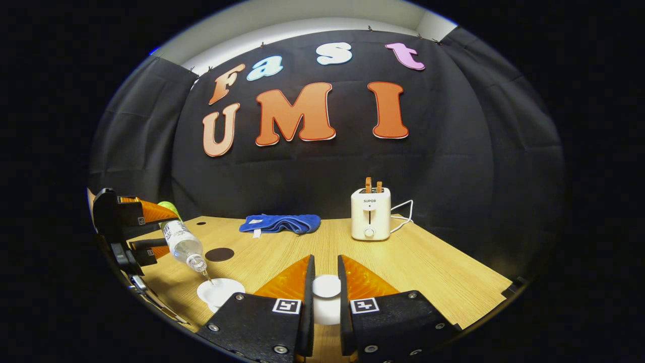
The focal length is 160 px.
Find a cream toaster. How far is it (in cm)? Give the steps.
Location: (371, 214)
Edge pixels: (350, 209), (390, 209)
Size in pixels = 390 - 350 = 40 px
Physical size ~ 12.1 cm
Depth = focal length * physical size / size in pixels = 160 * 12.1 / 40 = 48.4 cm
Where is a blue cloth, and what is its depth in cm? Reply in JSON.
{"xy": [279, 224], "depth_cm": 62.2}
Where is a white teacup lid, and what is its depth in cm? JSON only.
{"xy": [326, 288], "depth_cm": 9.9}
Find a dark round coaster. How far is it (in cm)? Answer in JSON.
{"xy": [219, 253], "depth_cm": 39.0}
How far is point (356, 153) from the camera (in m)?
0.644
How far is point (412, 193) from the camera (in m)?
0.623
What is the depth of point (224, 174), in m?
0.745
